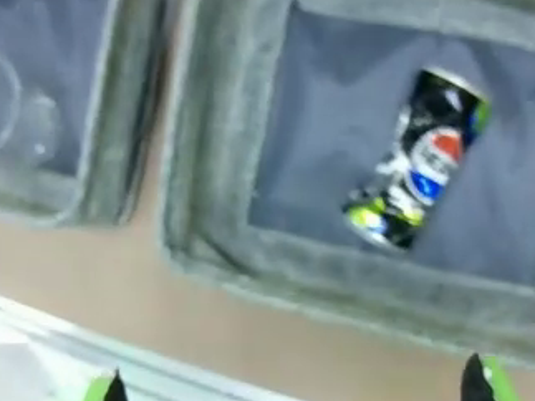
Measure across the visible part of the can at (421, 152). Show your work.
Physical span ≈ 11.3 cm
Edges: (371, 241), (463, 79)
Span in pixels = √((463 − 371)² + (241 − 79)²) = 186 px
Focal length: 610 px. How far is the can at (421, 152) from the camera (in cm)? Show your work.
Depth = focal length × physical span / span in pixels = 610 × 11.3 / 186 = 37.1 cm
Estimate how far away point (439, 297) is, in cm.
39.8
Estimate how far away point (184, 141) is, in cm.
38.0
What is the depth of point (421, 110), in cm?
36.0
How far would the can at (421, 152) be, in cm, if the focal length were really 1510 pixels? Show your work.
Depth = focal length × physical span / span in pixels = 1510 × 11.3 / 186 = 91.7 cm
